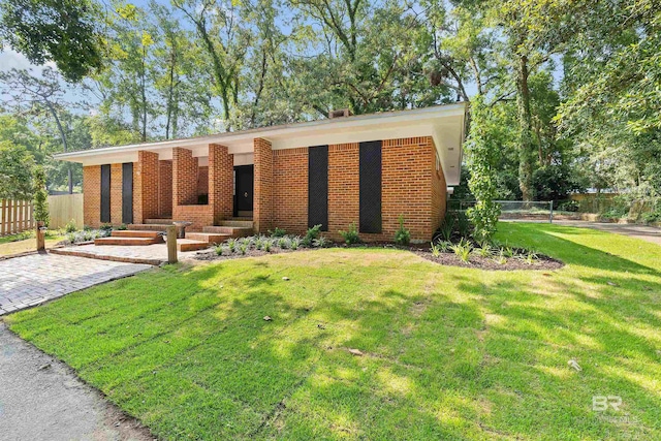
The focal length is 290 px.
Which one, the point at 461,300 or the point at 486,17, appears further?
the point at 486,17

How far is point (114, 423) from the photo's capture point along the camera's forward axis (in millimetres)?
1934

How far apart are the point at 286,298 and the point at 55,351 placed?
2373 millimetres

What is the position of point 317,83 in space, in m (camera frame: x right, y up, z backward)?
(-0.72, 7.63, -16.19)

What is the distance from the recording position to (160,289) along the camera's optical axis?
4461mm

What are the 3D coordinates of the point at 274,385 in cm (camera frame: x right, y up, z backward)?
(-42, -125, -220)

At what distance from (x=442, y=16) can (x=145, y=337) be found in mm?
23572

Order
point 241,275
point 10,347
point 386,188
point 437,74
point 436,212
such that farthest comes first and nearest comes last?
point 437,74 → point 436,212 → point 386,188 → point 241,275 → point 10,347

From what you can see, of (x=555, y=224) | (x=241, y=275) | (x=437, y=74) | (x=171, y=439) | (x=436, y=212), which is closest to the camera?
(x=171, y=439)

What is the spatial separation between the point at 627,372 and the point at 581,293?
6.00 ft

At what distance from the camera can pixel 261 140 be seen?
28.5 feet

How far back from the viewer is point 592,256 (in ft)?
19.9

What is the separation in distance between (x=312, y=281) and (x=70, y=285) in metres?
4.04

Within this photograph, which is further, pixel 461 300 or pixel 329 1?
pixel 329 1

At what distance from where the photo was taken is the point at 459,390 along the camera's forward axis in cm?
208

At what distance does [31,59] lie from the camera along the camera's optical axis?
5789 millimetres

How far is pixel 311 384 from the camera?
7.19ft

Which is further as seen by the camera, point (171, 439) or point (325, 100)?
point (325, 100)

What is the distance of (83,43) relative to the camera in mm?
5840

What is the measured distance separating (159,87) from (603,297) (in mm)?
27655

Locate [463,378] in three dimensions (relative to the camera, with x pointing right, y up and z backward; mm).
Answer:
(1004, -1195, -2203)

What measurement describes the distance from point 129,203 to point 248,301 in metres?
10.2

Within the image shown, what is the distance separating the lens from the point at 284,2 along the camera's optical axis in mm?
17984
